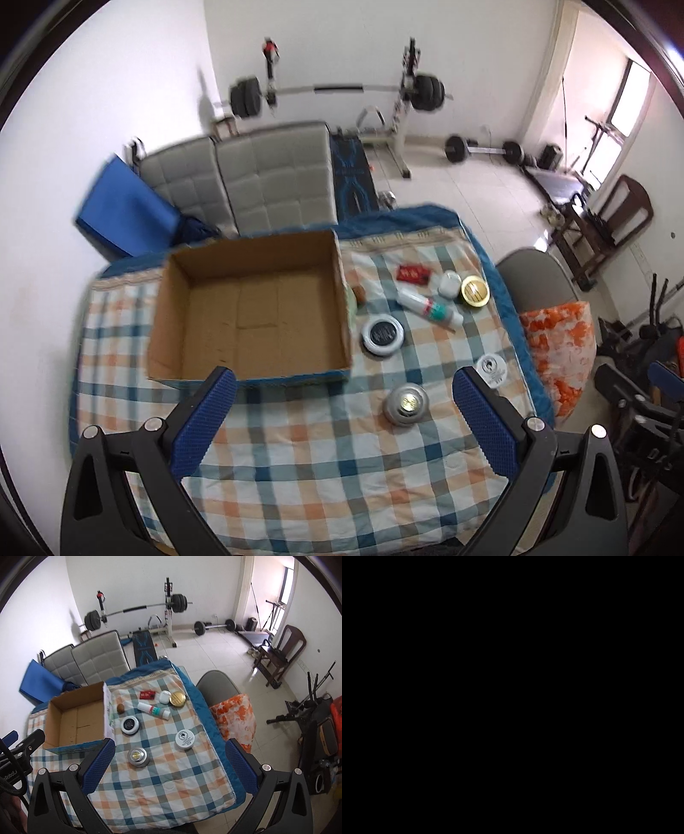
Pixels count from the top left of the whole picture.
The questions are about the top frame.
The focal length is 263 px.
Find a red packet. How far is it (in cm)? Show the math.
Position in the image: (413, 274)
Edge pixels: (397, 269), (430, 277)
Span in pixels = sqrt((430 - 397)**2 + (277 - 269)**2) = 34 px
Physical span ~ 7.0 cm
Distance = focal length * physical span / span in pixels = 263 * 7.0 / 34 = 54.1 cm
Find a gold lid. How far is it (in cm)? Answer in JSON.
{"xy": [475, 291], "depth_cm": 48.3}
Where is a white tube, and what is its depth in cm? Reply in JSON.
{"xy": [430, 308], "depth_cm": 47.1}
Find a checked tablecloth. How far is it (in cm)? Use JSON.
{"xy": [321, 462], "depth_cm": 34.6}
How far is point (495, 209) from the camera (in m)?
1.72
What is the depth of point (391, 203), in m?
1.57
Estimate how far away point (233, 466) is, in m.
0.33
